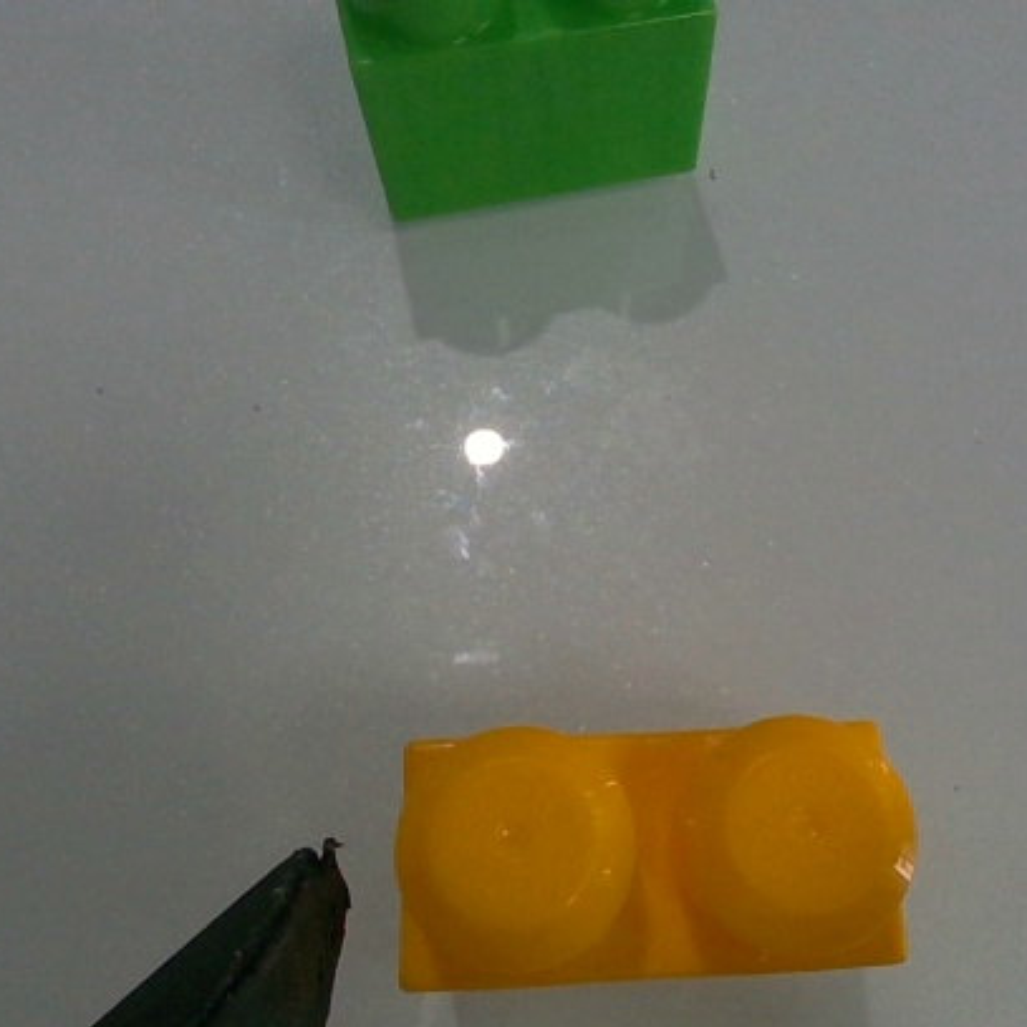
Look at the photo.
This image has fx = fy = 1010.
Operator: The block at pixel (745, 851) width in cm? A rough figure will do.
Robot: Around 3 cm
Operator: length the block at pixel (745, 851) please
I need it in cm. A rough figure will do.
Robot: Around 6 cm
